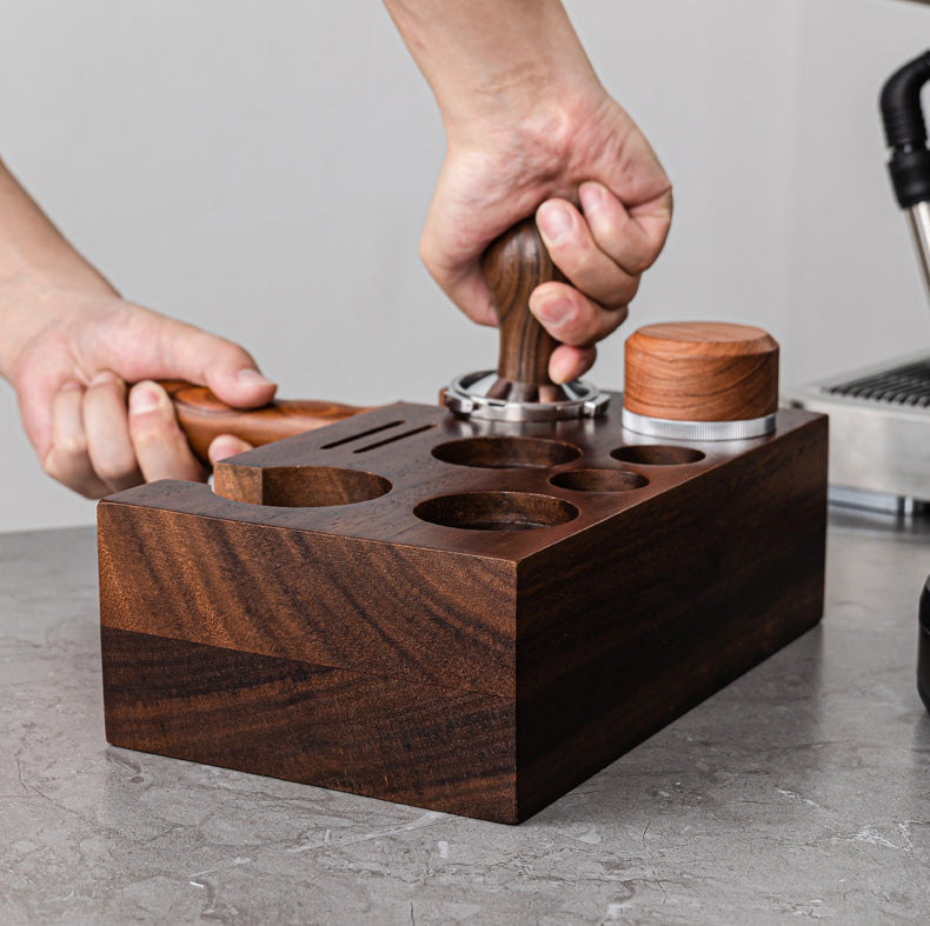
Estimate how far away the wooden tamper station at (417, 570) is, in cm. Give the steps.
Edges: (96, 534), (820, 621)
Actual size ≈ 24.9 cm
Size in pixels = √((820 - 96)² + (621 - 534)²) = 729 px
Focal length ≈ 3500 px
Depth = focal length × actual size / size in pixels = 3500 × 24.9 / 729 = 119.5 cm
